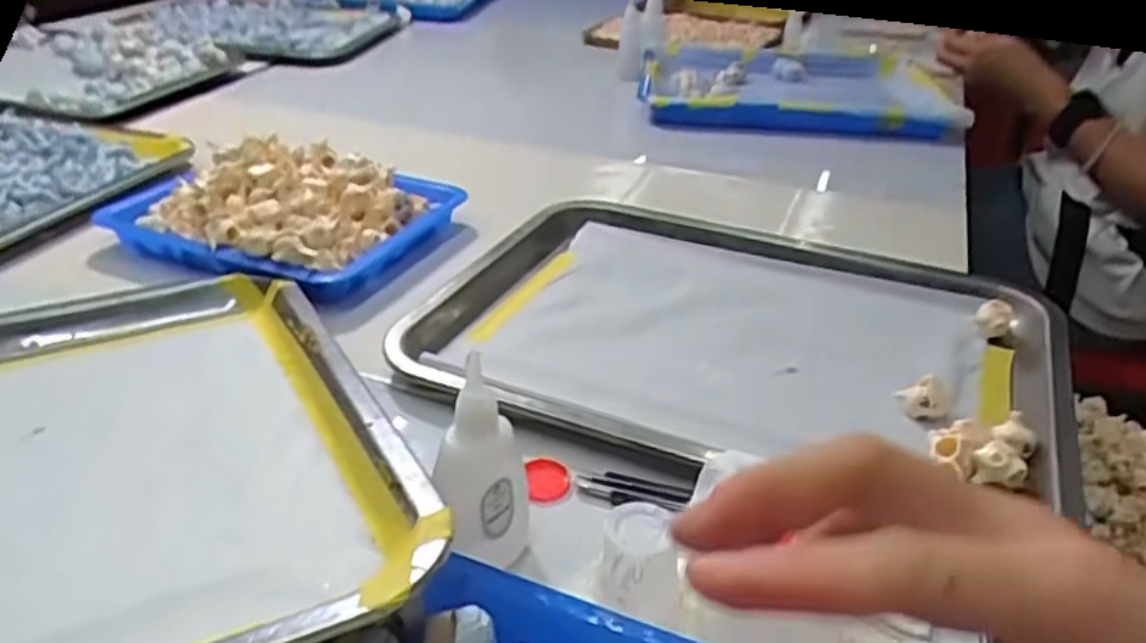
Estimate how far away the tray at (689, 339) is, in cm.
49.6
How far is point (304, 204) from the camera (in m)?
0.580
